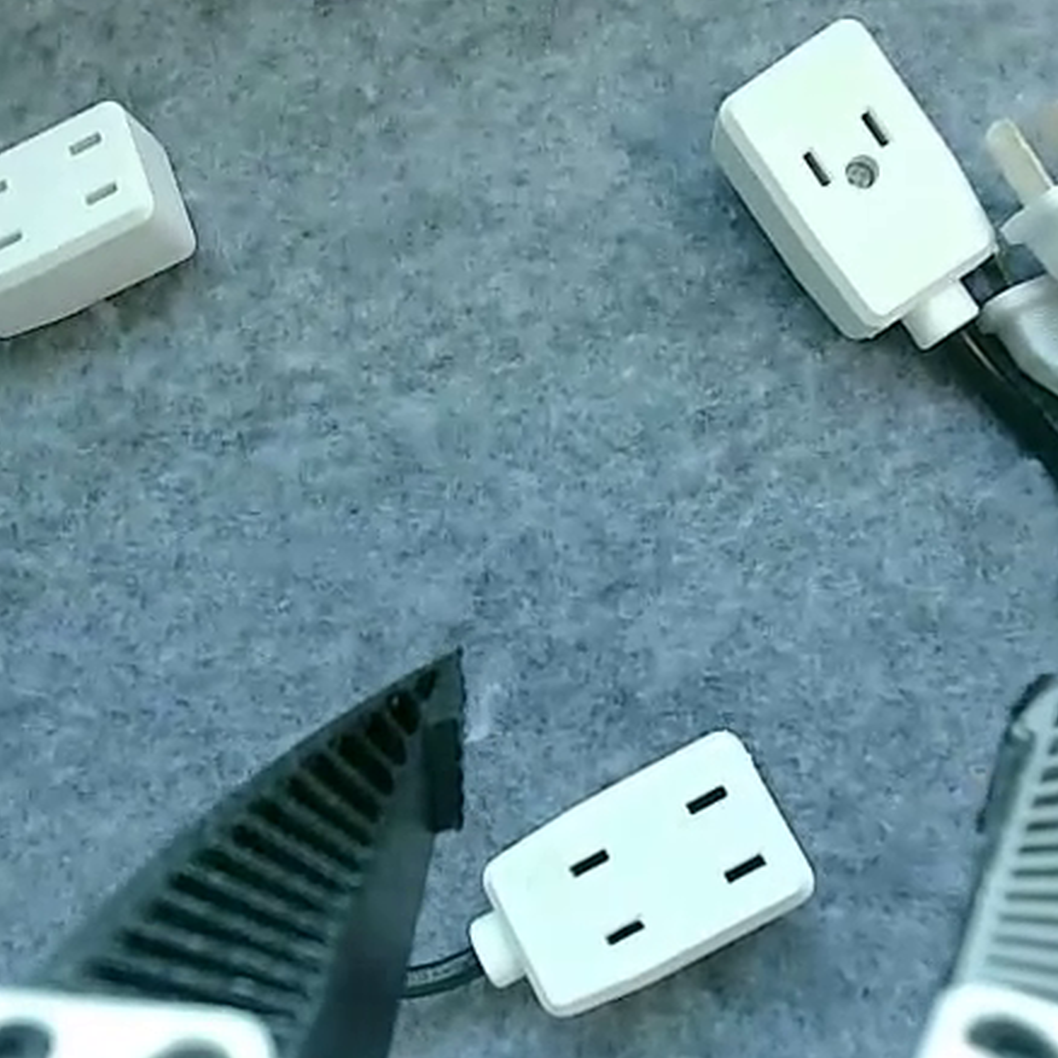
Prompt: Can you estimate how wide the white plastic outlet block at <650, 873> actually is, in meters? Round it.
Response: 0.03

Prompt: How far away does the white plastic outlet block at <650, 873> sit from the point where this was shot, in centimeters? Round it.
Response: 17

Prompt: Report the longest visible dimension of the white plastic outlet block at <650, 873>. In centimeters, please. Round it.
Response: 5

